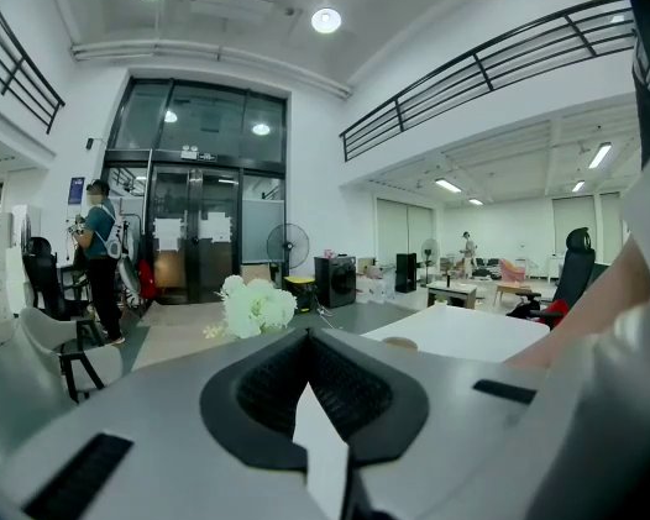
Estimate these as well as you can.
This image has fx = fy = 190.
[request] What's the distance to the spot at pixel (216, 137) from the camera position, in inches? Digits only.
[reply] 121.9
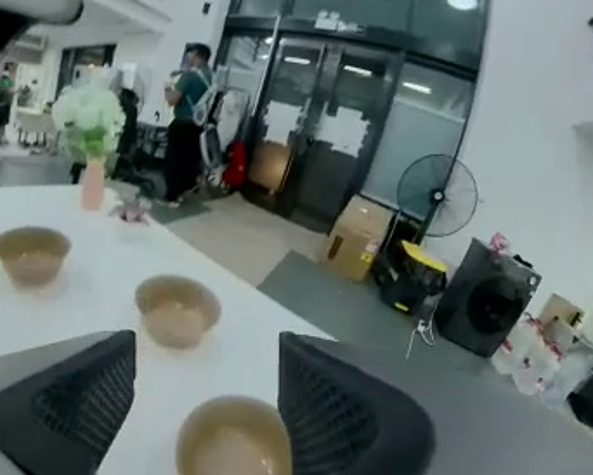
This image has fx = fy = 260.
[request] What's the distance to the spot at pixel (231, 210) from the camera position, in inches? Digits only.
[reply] 140.6
